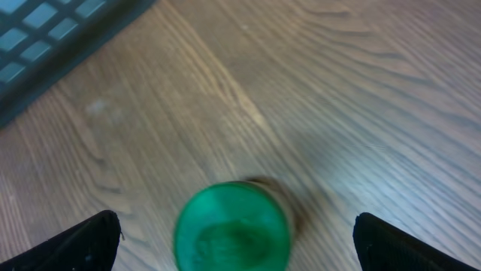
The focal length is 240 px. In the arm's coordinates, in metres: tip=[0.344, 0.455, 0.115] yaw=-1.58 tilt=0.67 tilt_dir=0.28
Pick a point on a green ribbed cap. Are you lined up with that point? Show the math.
Green ribbed cap: pixel (233, 234)
Going straight down, the gripper lands at: (252, 213)
Gap right in the picture ≈ -0.010 m
Gap up in the picture ≈ -0.011 m
Picture right, in the arm's axes = (cos(yaw), sin(yaw)) = (cos(-1.58), sin(-1.58)) = (-0.009, -1.000)
Picture up, in the arm's axes = (-sin(yaw), cos(yaw)) = (1.000, -0.009)
Move = gap right · picture right + gap up · picture up = -0.010 · (-0.009, -1.000) + (-0.011) · (1.000, -0.009) = (-0.011, 0.010) m
New position = tip + move = (0.344, 0.455) + (-0.011, 0.010) = (0.333, 0.465) m
Distance to move = √((-0.011)² + 0.010²) = 0.015 m
Lined up (within 0.02 m)? 0.015 < 0.02, so yes
